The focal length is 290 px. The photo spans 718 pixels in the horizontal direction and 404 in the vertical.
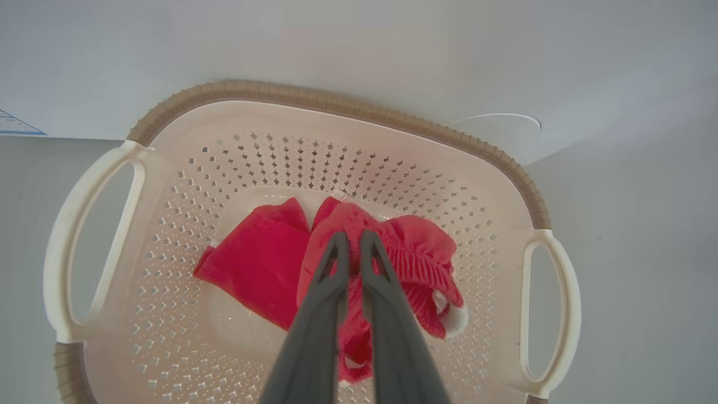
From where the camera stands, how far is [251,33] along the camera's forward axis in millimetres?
142

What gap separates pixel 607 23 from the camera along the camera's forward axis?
13.5 centimetres

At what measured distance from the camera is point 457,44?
0.152 meters

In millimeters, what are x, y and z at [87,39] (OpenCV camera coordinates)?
(-146, -87, 138)

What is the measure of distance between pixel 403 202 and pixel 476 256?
0.085 meters

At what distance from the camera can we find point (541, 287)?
374 mm

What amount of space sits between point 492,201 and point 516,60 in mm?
97

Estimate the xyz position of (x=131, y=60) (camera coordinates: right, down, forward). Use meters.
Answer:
(-0.134, -0.083, 0.156)

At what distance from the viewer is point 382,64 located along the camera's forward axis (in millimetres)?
168

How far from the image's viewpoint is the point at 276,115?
0.650 ft

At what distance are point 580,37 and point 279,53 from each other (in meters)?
0.166

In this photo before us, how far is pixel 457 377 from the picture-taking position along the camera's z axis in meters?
0.208

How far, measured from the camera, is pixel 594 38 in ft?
0.478

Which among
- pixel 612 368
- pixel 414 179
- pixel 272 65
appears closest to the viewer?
pixel 272 65

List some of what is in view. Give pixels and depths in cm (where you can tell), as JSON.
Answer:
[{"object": "blue label", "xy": [5, 121]}, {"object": "cream basket", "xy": [332, 100], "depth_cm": 19.2}]

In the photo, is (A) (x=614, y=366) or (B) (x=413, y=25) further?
(A) (x=614, y=366)

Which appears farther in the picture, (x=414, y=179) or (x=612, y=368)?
(x=612, y=368)

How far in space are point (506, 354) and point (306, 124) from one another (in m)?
0.208
